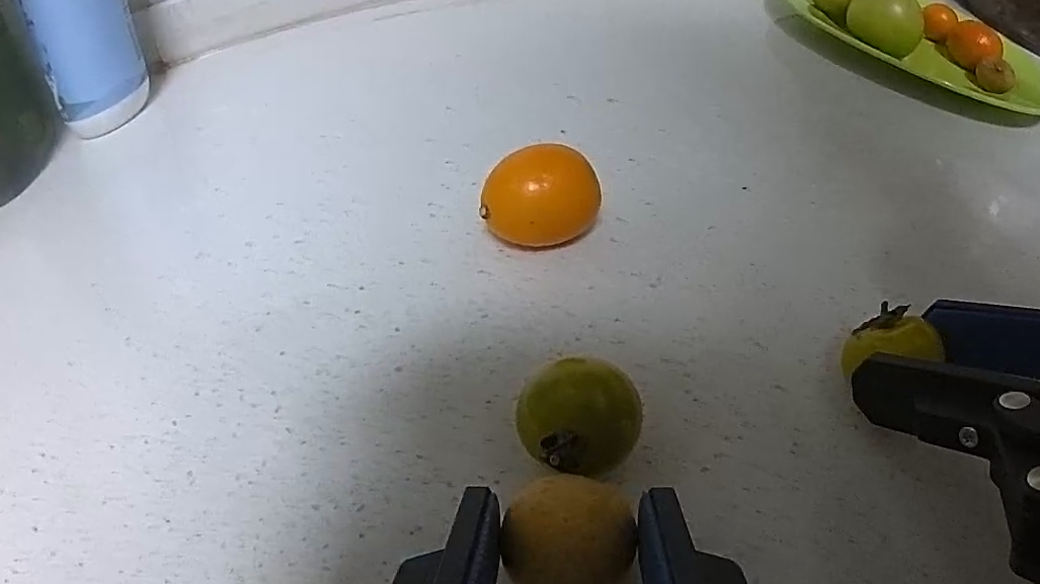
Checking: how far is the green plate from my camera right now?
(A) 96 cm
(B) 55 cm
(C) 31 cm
C
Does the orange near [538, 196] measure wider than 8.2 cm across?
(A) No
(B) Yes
A
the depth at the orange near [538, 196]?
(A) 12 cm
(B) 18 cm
B
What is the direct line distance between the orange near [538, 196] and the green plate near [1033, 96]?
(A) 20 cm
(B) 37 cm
B
